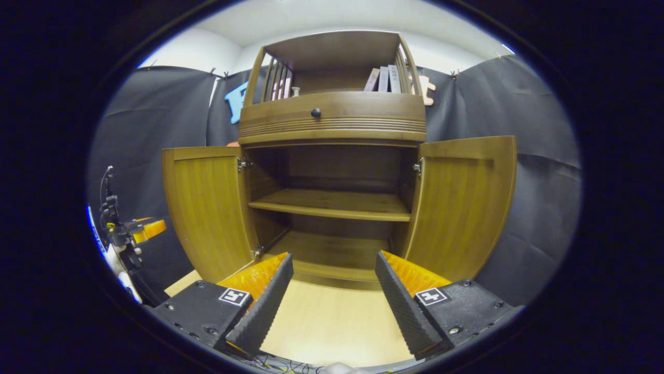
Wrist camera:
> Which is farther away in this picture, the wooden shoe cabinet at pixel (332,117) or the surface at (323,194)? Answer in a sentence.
I'd go with the surface at (323,194).
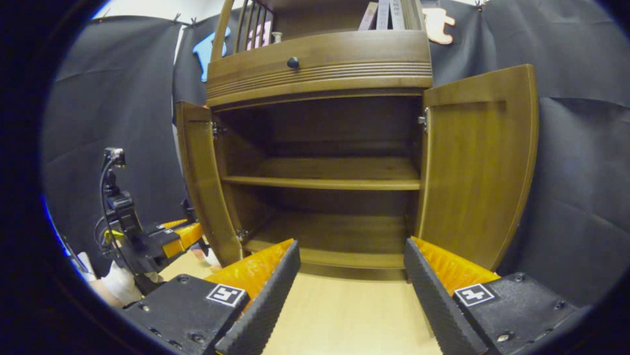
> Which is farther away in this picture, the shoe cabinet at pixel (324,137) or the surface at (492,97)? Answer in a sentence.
I'd go with the shoe cabinet at pixel (324,137).
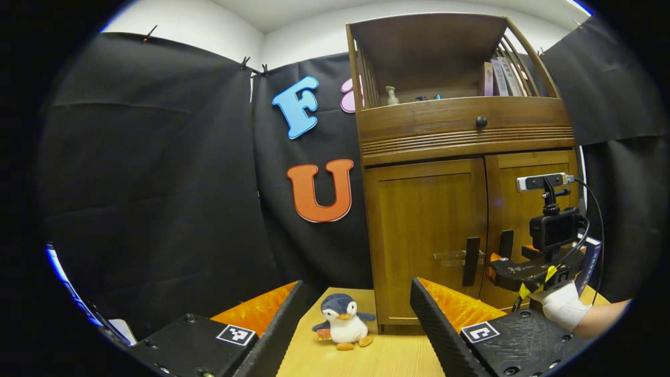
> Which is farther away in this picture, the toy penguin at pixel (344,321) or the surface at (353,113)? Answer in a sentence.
I'd go with the surface at (353,113).
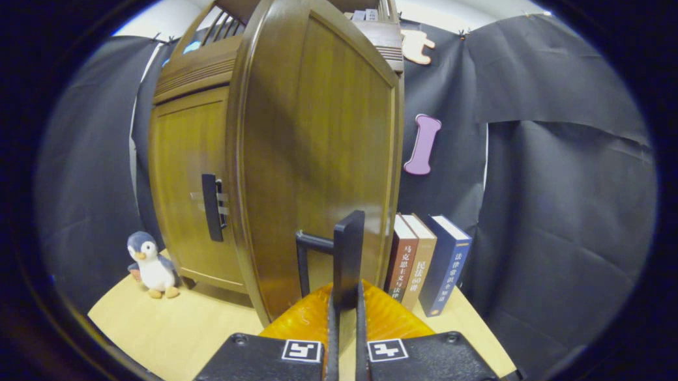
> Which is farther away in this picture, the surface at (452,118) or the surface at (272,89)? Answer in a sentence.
I'd go with the surface at (452,118).
